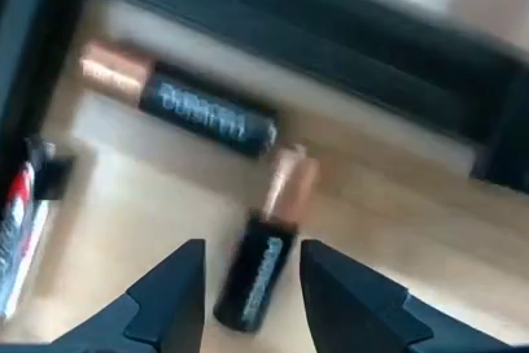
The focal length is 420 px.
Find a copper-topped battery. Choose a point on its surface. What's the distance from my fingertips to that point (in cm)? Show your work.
Where the fingertips would meet: pixel (259, 261), depth ≈ 11.0 cm
Copper-topped battery: pixel (118, 69), depth ≈ 10.4 cm
Ahead = object depth − fingertip depth = 10.4 − 11.0 = -0.6 cm
Right of the fingertips ≈ -3.5 cm
Down from the fingertips ≈ -4.8 cm
Distance = √(ahead² + right² + down²) = √((-0.6)² + (-3.5)² + (-4.8)²) = 6.0 cm
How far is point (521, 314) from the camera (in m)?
0.112
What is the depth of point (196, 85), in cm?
10.7
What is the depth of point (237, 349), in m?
0.123
